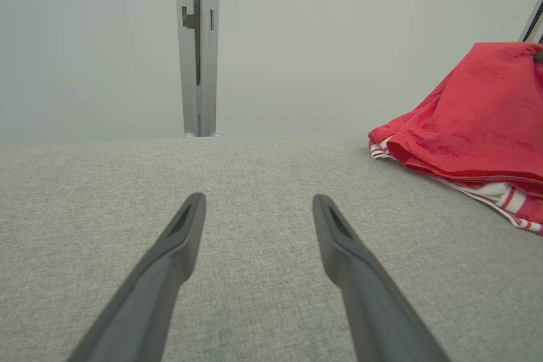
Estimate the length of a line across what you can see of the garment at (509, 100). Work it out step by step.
Real size ≈ 17.1 cm
Endpoints: (465, 193), (537, 44)
Size in the image = √((537 − 465)² + (193 − 44)²) = 165 px
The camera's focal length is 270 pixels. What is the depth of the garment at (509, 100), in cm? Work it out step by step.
Distance = focal length × real size ÷ size in the image = 270 × 17.1 ÷ 165 = 28.0 cm
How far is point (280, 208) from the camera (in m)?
0.222
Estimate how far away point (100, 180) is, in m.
0.238
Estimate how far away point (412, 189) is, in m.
0.266
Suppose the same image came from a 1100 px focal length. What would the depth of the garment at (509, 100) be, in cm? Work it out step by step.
Distance = focal length × real size ÷ size in the image = 1100 × 17.1 ÷ 165 = 114.0 cm
